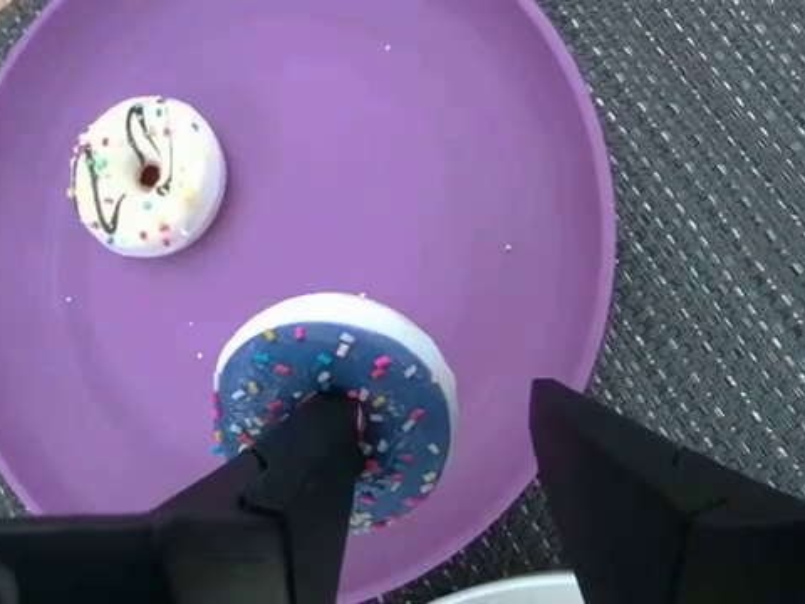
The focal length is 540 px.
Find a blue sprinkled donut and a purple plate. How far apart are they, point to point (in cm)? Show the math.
Blue sprinkled donut: pixel (359, 378), depth ≈ 9.2 cm
Purple plate: pixel (359, 153), depth ≈ 15.8 cm
Difference in the image plane ≈ 5.7 cm
Depth difference = 15.8 − 9.2 = 6.6 cm
Straight-line distance = √(difference in the image plane² + depth difference²) = √(5.7² + 6.6²) = 8.7 cm
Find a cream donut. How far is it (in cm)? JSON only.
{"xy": [148, 173], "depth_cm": 15.9}
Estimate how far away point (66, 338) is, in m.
0.175
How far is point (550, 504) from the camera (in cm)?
9.5
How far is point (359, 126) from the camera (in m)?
0.158
